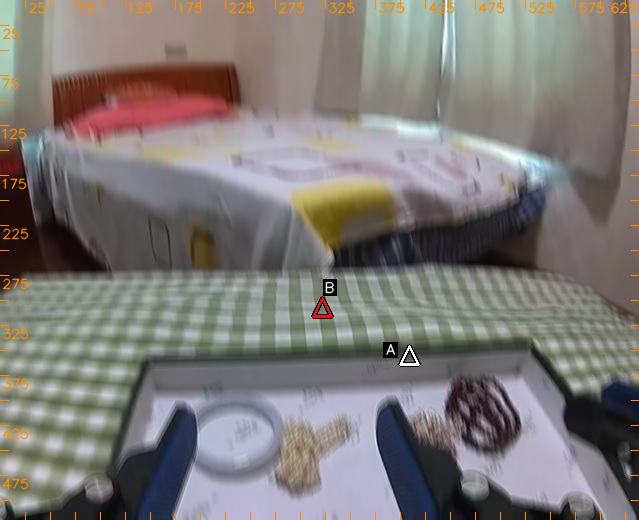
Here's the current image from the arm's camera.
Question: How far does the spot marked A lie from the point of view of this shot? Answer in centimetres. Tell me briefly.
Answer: In camera coordinates, the spot marked A has a depth of 29.3 centimeters.

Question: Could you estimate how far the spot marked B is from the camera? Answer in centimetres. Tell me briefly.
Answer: The spot marked B sits 42.2 centimeters from the camera.

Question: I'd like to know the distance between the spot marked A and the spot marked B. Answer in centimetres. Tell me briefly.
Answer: Straight-line distance, the spot marked A to the spot marked B: 14.8 centimeters.

